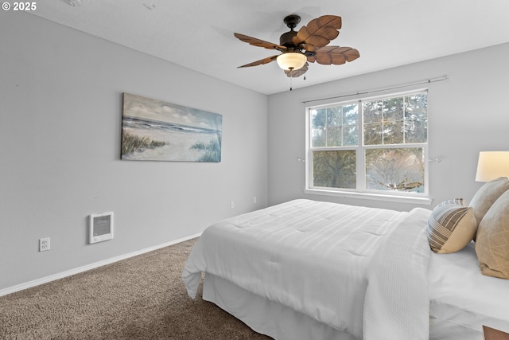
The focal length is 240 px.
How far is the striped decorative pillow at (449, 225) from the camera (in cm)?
131.1
